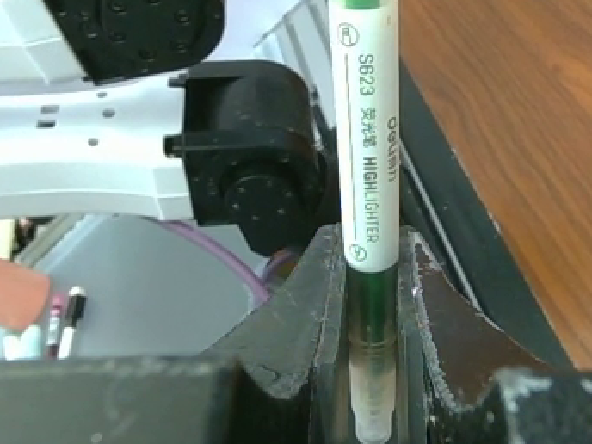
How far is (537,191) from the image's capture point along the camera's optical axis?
0.365m

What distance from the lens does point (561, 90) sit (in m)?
0.380

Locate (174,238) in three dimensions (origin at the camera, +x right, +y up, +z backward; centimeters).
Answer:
(-10.5, -1.3, -61.9)

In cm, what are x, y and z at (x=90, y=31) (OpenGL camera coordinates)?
(-8.0, 7.4, -26.9)

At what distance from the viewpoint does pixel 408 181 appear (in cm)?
44.5

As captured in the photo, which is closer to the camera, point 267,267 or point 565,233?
point 565,233

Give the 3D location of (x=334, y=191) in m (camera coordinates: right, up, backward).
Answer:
(0.023, 0.018, -0.391)

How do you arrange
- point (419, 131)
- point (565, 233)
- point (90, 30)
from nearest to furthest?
point (90, 30) → point (565, 233) → point (419, 131)

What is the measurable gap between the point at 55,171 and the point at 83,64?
0.077 metres

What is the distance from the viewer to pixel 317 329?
0.303ft

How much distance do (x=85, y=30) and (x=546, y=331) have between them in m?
0.251

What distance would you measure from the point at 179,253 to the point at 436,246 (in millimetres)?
269

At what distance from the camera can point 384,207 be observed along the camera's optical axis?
111mm

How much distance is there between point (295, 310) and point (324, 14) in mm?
542

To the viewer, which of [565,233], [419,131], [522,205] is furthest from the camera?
[419,131]

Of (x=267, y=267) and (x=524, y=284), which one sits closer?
(x=524, y=284)

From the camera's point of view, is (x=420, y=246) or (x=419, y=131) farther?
(x=419, y=131)

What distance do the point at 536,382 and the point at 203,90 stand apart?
33.6 cm

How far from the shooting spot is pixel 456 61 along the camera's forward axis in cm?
45.7

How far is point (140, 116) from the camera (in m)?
0.346

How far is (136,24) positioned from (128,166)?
91mm

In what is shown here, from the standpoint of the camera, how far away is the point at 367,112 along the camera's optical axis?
100 mm

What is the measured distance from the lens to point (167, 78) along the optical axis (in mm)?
364
